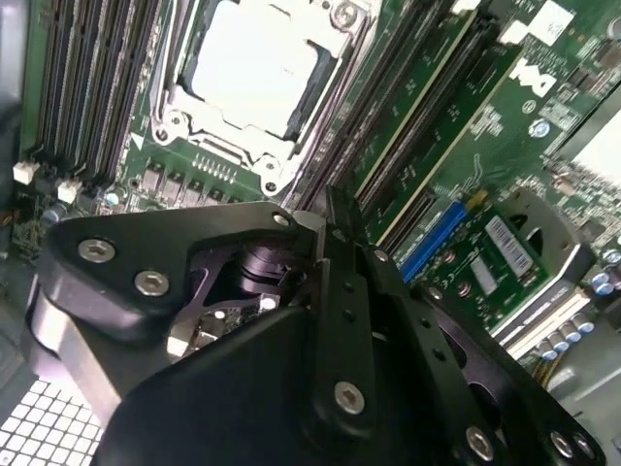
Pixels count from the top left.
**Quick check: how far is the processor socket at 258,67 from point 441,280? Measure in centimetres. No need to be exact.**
~12 cm

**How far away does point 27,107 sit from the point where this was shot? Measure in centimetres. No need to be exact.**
~17 cm

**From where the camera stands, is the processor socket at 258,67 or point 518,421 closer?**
point 518,421

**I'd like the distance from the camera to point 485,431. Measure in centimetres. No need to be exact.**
~7 cm

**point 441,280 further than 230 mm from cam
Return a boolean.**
false

